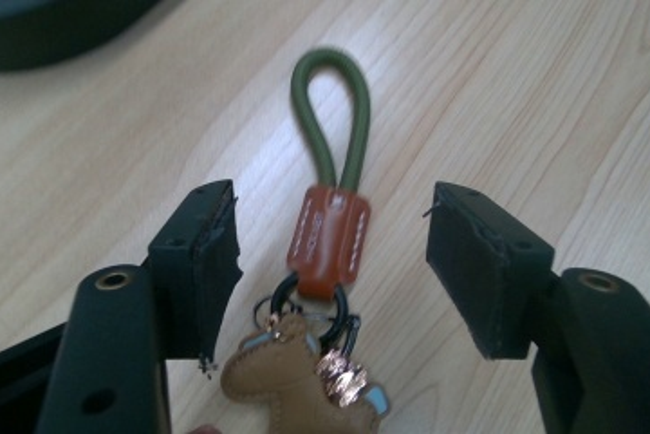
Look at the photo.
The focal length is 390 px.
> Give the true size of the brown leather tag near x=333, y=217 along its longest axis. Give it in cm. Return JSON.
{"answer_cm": 4.0}
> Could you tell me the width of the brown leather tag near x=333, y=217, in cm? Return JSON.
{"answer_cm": 2.5}
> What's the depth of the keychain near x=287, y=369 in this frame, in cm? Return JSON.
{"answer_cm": 12.8}
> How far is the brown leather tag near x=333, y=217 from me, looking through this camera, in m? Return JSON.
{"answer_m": 0.146}
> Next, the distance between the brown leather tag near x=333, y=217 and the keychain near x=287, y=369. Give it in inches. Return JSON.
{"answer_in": 2.2}
